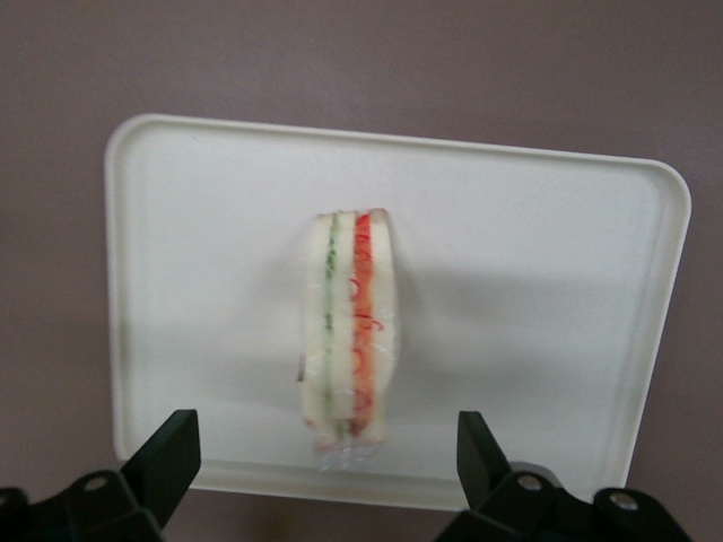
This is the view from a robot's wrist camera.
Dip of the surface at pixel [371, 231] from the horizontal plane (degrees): 53 deg
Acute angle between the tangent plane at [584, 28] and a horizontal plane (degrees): 0 deg
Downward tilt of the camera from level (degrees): 79 deg
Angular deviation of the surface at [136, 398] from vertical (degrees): 87 deg
